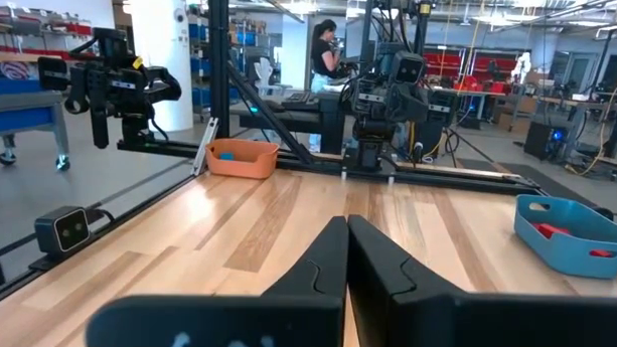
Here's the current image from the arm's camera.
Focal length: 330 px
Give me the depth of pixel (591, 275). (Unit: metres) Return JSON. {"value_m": 0.433}
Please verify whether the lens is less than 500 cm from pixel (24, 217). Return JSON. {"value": true}
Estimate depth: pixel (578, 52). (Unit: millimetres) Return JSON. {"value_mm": 4318}
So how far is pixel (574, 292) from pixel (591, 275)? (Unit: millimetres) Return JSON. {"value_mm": 62}
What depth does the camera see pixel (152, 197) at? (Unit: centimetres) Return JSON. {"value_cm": 58.3}
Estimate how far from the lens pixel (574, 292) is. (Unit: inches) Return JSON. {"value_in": 15.7}
